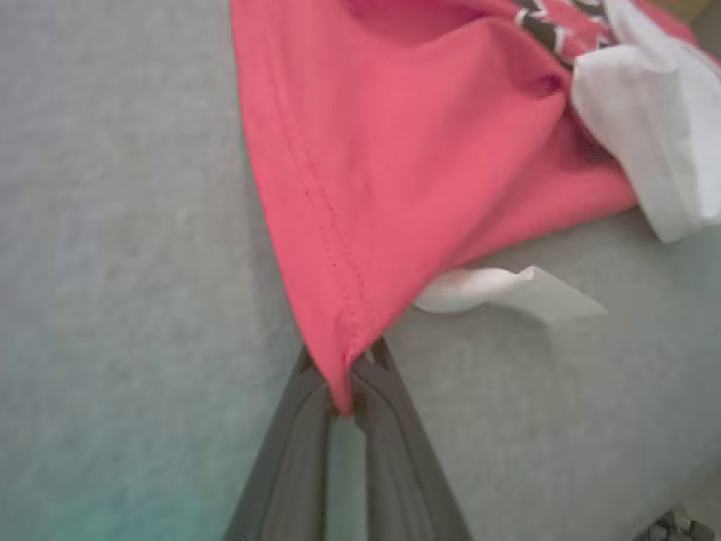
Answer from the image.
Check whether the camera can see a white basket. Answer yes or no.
No

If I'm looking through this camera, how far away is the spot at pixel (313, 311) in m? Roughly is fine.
0.09m

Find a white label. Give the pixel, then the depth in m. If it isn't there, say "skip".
(508, 289), 0.12m

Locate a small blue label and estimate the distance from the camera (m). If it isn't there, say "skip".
skip

